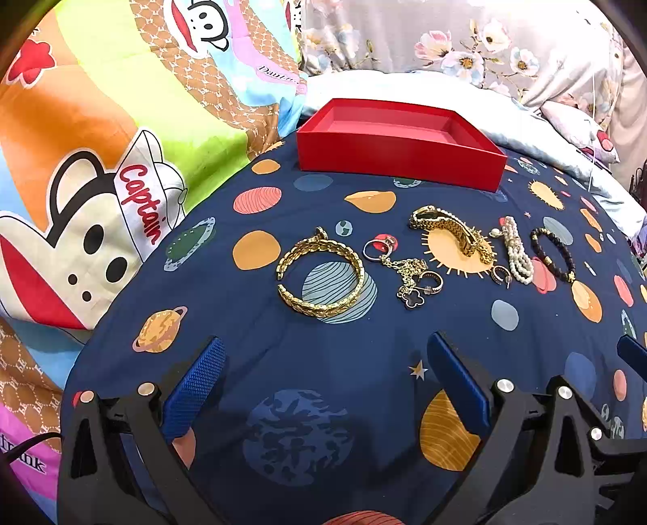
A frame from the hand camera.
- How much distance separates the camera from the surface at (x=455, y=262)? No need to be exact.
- 17 centimeters
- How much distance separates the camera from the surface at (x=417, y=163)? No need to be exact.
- 24 centimeters
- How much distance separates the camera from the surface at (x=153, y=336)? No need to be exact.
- 13 centimeters
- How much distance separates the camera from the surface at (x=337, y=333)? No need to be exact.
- 13 centimeters
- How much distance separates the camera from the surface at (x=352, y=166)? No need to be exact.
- 26 centimeters
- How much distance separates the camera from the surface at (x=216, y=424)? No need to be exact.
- 10 centimeters
